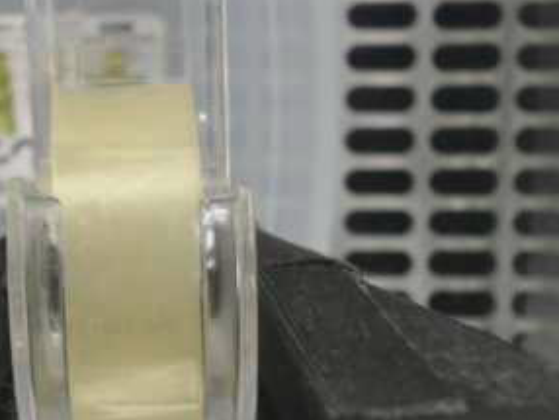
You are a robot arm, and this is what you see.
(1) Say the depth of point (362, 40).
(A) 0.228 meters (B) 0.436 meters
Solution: (B)
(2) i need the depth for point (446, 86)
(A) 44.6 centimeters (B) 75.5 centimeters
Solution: (A)
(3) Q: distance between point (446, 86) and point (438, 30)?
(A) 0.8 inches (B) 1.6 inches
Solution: (A)
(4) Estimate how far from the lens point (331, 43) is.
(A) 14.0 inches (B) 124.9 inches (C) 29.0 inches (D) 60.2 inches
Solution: (A)
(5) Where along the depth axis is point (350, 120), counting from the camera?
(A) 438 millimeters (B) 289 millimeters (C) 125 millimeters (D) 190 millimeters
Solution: (A)
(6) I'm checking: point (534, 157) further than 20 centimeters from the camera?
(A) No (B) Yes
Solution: (B)
